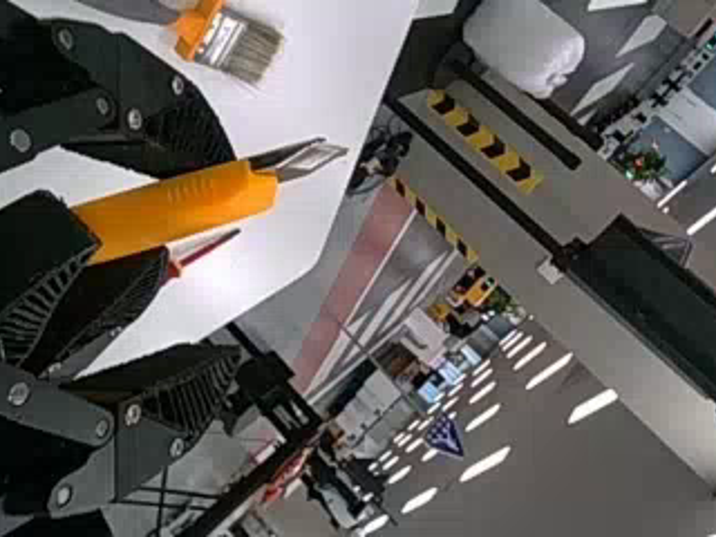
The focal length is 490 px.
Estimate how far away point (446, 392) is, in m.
10.92
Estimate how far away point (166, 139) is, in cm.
16.1
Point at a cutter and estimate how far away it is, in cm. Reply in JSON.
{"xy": [189, 204], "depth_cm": 15.6}
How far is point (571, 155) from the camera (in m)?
2.38
